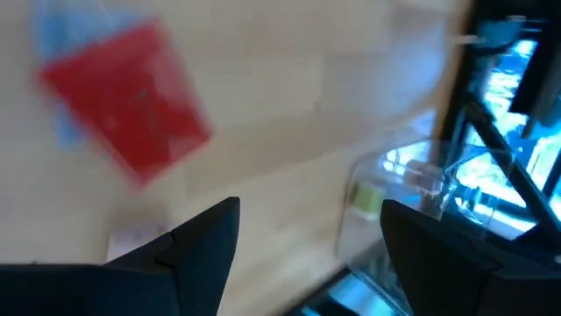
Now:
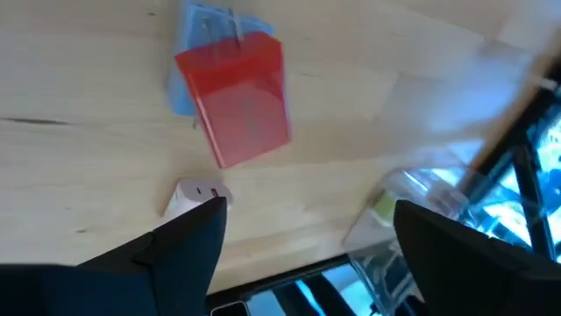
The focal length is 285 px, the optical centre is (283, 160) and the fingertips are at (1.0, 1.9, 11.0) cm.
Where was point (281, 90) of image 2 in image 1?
[173, 72]
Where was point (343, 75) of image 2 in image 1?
[263, 69]
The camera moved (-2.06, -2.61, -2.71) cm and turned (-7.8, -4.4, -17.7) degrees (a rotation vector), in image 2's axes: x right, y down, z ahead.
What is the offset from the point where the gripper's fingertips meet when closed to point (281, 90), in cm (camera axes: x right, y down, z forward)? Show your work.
Same point in image 1: (173, 72)
Lens distortion: small
With the camera's turn undone = (173, 72) rotated by (7.8, 4.4, 17.7) degrees = (230, 3)
Parallax in y = 3 - 90 = -87 px
Pixels from centre = 3 - 160 = -157 px
Depth = (focal length * move down - pixels from centre * move ahead) / parallax = (285 * (-2.61) - (-157) * (-2.71)) / (-87) = (-743.85 - 425.47) / (-87) = -1169.32 / (-87) = 13.4 cm
Right of the camera = (x - centre x) * depth / focal length = (281 - 283) * 13.4 / 285 = -0.1 cm
Down from the camera = (y - centre y) * depth / focal length = (90 - 160) * 13.4 / 285 = -3.3 cm
Offset = (right, down, depth) - fingertips = (-0.1, -3.3, 13.4) - (1.0, 1.9, 11.0) = (-1.1, -5.2, 2.4) cm
Between the fingers? no
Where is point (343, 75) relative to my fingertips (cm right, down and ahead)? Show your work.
Same point in image 1: (263, 69)
Lens distortion: small
With the camera's turn undone = (263, 69) rotated by (7.8, 4.4, 17.7) degrees = (321, 26)
Parallax in y = 26 - 75 = -49 px
Pixels from centre = 26 - 160 = -134 px
Depth = (focal length * move down - pixels from centre * move ahead) / parallax = (285 * (-2.61) - (-134) * (-2.71)) / (-49) = (-743.85 - 363.14) / (-49) = -1106.99 / (-49) = 22.6 cm
Right of the camera = (x - centre x) * depth / focal length = (343 - 283) * 22.6 / 285 = 4.8 cm
Down from the camera = (y - centre y) * depth / focal length = (75 - 160) * 22.6 / 285 = -6.7 cm
Offset = (right, down, depth) - fingertips = (4.8, -6.7, 22.6) - (1.0, 1.9, 11.0) = (3.8, -8.6, 11.6) cm
Between the fingers? no
